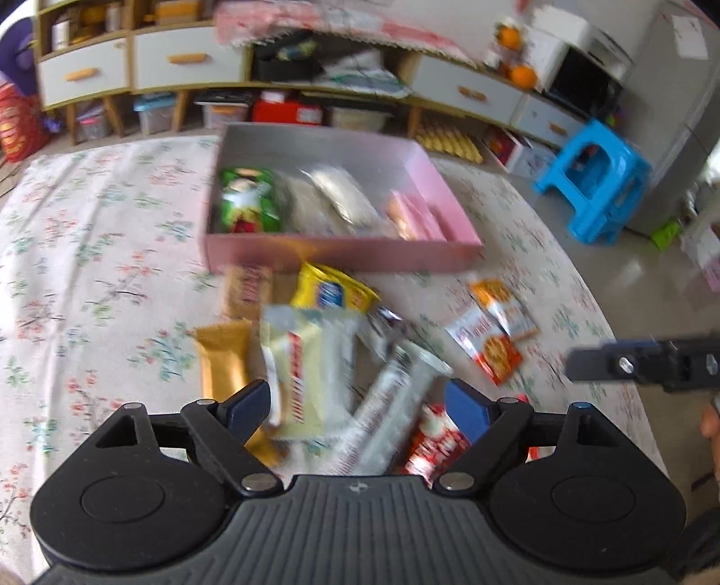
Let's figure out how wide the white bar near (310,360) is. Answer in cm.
5.6 centimetres.

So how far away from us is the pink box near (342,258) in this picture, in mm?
273 millimetres.

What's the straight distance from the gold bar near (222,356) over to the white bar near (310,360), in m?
0.059 metres.

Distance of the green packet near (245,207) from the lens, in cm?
24.2 centimetres.

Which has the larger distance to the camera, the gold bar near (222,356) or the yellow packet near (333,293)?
The yellow packet.

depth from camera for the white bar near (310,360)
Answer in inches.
8.0 inches.

